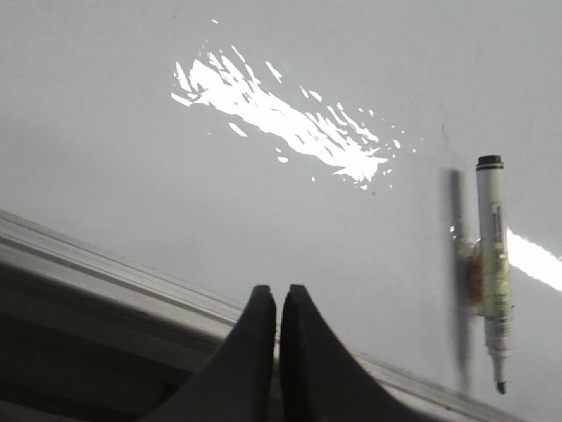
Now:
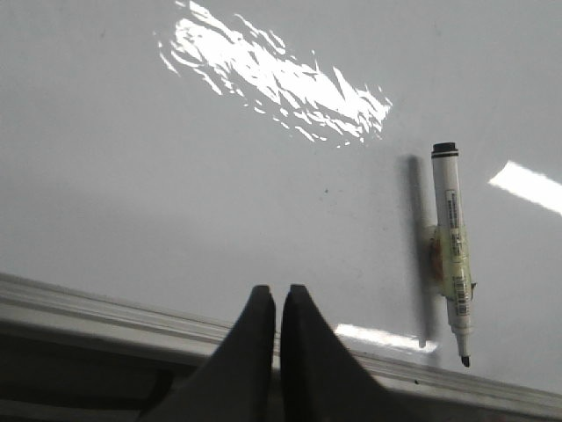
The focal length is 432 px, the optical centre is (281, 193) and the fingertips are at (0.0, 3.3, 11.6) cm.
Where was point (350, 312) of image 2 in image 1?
[389, 323]
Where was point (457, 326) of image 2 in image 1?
[496, 348]
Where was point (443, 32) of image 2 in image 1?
[486, 51]
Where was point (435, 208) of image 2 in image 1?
[478, 223]
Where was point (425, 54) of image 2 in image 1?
[465, 74]
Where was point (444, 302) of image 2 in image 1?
[481, 323]
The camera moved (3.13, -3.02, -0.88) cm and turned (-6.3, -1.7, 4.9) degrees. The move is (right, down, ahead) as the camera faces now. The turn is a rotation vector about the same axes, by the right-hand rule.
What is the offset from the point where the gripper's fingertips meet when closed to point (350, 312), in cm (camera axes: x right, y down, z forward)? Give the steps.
In image 1: (389, 323)
Lens distortion: small
Corrected for the turn = (389, 323) rotated by (6.3, 1.7, -4.9) degrees = (408, 264)
Disparity in x = 408 - 350 = 58 px
Pixels from centre = 408 - 281 = 127 px
Depth = (focal length * move right - pixels from centre * move ahead) / disparity = (432 * 3.13 - 127 * (-0.88)) / 58 = (1352.16 - (-111.76)) / 58 = 1463.92 / 58 = 25.2 cm
Right of the camera = (x - centre x) * depth / focal length = (350 - 281) * 25.2 / 432 = 4.0 cm
Down from the camera = (y - centre y) * depth / focal length = (312 - 193) * 25.2 / 432 = 6.9 cm
From the fingertips = (right, down, depth) - fingertips = (4.0, 6.9, 25.2) - (0.0, 3.3, 11.6) = (4.0, 3.6, 13.6) cm
Between the fingers? no
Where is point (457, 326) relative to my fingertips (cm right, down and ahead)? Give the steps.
In image 1: (496, 348)
Lens distortion: small
Corrected for the turn = (496, 348) rotated by (6.3, 1.7, -4.9) degrees = (516, 279)
Disparity in x = 516 - 457 = 59 px
Pixels from centre = 516 - 281 = 235 px
Depth = (focal length * move right - pixels from centre * move ahead) / disparity = (432 * 3.13 - 235 * (-0.88)) / 59 = (1352.16 - (-206.8)) / 59 = 1558.96 / 59 = 26.4 cm
Right of the camera = (x - centre x) * depth / focal length = (457 - 281) * 26.4 / 432 = 10.8 cm
Down from the camera = (y - centre y) * depth / focal length = (326 - 193) * 26.4 / 432 = 8.1 cm
From the fingertips = (right, down, depth) - fingertips = (10.8, 8.1, 26.4) - (0.0, 3.3, 11.6) = (10.8, 4.8, 14.8) cm
Between the fingers? no
